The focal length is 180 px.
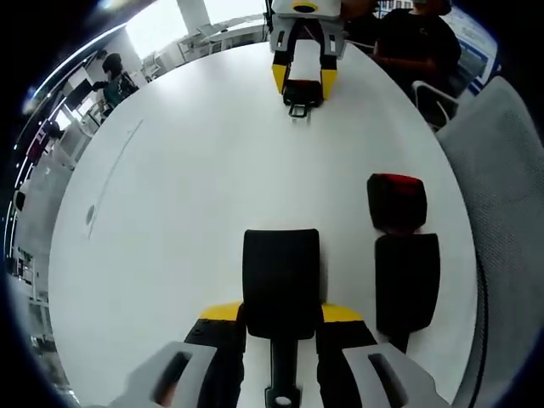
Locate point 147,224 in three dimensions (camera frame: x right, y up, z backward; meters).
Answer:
(-0.152, -0.009, -0.167)

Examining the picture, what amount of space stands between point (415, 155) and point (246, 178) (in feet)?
0.652

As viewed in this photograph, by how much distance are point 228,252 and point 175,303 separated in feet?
0.242

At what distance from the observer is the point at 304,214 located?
0.491 feet

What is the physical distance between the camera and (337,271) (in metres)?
0.129

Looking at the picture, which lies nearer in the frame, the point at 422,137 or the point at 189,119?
the point at 422,137

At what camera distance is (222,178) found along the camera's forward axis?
174 millimetres

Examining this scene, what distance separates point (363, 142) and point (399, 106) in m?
0.135

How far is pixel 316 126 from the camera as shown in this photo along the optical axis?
188 millimetres

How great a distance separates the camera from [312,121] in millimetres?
192

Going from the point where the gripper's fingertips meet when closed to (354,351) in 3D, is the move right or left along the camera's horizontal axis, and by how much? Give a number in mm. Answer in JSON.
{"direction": "right", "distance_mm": 26}

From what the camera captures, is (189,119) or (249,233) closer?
(249,233)

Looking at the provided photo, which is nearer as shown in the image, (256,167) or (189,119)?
(256,167)

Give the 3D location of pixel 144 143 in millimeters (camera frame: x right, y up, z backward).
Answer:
(-239, 131, -233)

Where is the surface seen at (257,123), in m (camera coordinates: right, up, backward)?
(-0.027, 0.116, -0.201)

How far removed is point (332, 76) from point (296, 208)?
7.45 inches

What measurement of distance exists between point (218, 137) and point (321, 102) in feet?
0.480

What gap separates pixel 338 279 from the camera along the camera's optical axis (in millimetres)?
127

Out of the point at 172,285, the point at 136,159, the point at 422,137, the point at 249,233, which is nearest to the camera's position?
the point at 249,233

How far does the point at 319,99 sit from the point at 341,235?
183mm

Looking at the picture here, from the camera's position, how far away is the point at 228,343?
59 mm

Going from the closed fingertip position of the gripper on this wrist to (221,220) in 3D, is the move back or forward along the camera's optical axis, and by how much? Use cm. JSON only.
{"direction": "forward", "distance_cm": 4.1}

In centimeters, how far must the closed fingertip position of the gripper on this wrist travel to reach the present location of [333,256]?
5.1

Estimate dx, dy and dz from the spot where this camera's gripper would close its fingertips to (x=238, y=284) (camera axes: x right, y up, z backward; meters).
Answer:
(-0.036, 0.005, -0.018)

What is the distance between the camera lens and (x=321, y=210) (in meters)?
0.149

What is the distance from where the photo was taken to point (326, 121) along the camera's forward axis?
0.623ft

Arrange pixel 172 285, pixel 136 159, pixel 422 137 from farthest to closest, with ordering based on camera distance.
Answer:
pixel 136 159 > pixel 422 137 > pixel 172 285
